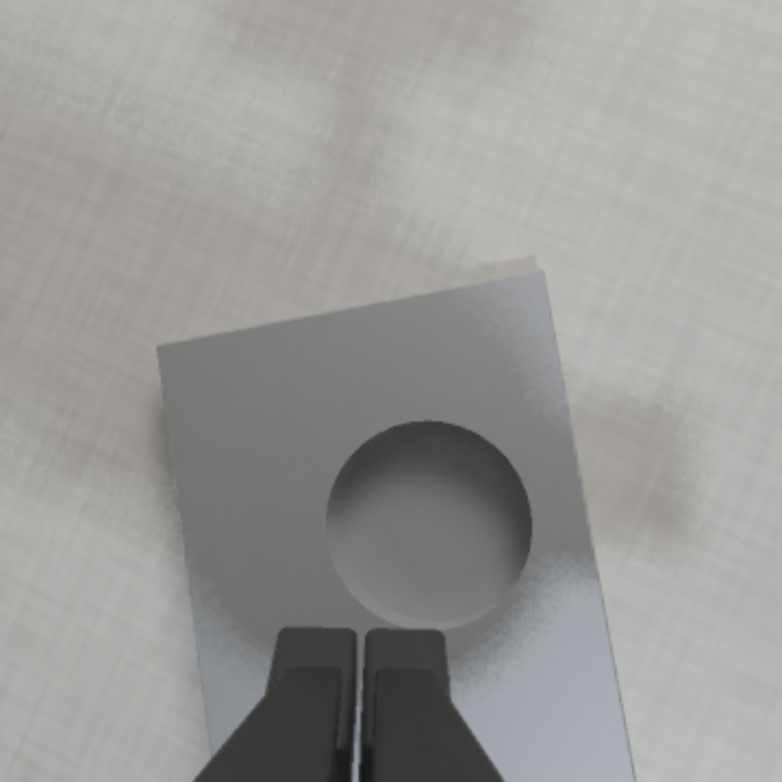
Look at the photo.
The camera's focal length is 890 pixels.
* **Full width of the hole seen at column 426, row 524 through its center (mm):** 37
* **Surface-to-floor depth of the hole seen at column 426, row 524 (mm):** 9
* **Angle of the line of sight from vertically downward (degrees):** 11
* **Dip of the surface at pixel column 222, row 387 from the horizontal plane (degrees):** 0
